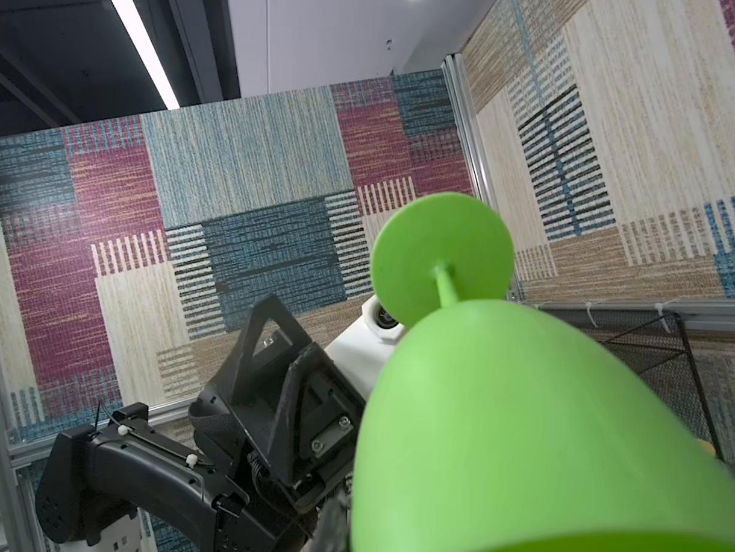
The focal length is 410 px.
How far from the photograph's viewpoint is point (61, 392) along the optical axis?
718 mm

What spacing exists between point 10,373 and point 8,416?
7.1 centimetres

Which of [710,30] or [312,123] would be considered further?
[312,123]

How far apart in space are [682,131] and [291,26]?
244.0 cm

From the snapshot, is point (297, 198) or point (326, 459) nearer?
point (326, 459)

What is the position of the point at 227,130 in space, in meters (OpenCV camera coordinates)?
(-0.289, -0.279, 0.828)

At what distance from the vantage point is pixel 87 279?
0.74 m

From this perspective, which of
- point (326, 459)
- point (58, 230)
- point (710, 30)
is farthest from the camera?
point (58, 230)

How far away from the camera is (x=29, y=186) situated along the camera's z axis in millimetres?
729

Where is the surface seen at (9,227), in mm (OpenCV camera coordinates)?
(-657, -82, 715)

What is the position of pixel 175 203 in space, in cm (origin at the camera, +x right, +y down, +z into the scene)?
(-38.2, -13.5, 79.3)

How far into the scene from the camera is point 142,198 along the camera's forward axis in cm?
77.8

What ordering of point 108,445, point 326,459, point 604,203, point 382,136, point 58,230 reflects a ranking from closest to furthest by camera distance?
1. point 326,459
2. point 108,445
3. point 604,203
4. point 58,230
5. point 382,136

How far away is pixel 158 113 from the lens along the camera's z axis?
796 mm

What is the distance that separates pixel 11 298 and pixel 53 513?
47.8cm

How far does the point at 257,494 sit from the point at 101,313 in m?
0.60

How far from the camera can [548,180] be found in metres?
0.77

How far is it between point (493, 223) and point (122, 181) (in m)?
0.82

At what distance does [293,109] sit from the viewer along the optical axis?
866mm

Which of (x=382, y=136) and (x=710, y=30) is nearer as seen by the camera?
(x=710, y=30)

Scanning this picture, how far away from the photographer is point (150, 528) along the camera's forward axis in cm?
73.7

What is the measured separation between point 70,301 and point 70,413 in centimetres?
19.4

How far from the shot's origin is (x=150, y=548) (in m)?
0.73
